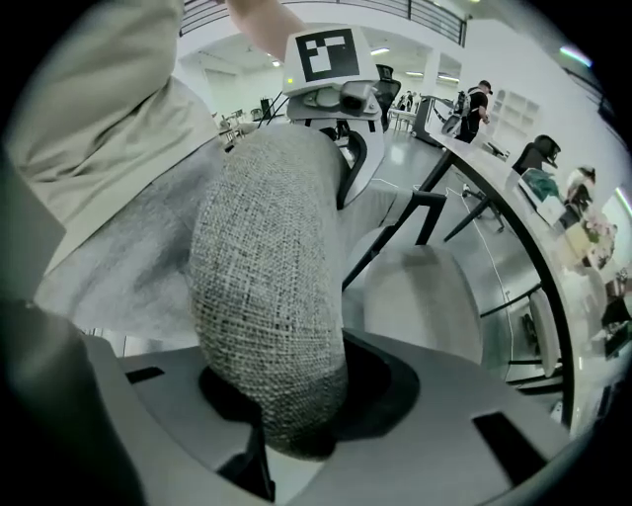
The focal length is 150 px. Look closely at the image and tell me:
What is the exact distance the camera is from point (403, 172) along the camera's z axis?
1.598 m

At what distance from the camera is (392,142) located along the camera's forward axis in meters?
2.277

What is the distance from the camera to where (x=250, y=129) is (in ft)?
12.603
